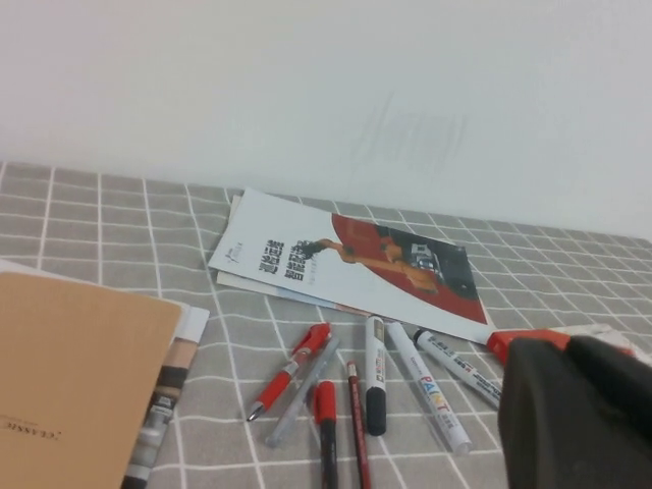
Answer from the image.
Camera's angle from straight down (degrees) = 64 degrees
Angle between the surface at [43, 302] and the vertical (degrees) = 88 degrees
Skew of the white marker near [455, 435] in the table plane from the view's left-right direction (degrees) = 74 degrees
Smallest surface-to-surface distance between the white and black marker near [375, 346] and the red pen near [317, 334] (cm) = 3.0 centimeters
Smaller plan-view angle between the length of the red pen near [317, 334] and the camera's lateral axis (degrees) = 67 degrees
